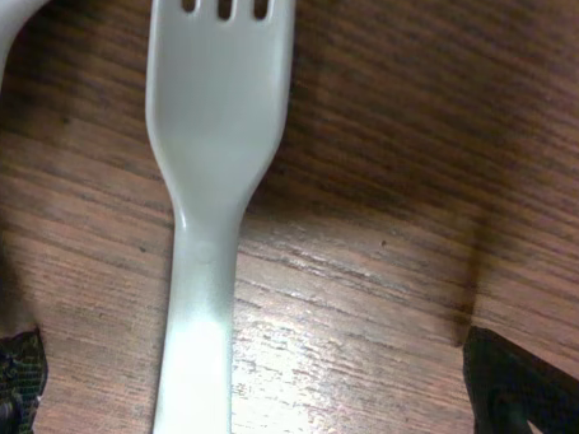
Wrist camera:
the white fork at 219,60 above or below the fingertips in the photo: above
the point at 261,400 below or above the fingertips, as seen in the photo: below
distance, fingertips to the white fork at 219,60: 6.4 cm
